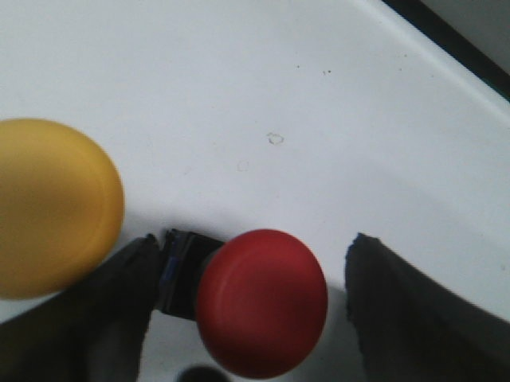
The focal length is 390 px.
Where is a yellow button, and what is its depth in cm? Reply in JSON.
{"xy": [62, 195], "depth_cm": 8.8}
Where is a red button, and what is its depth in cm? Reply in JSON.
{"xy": [263, 296], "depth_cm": 10.6}
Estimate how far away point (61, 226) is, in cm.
8.7
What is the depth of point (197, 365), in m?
0.17
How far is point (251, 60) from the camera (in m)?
0.20
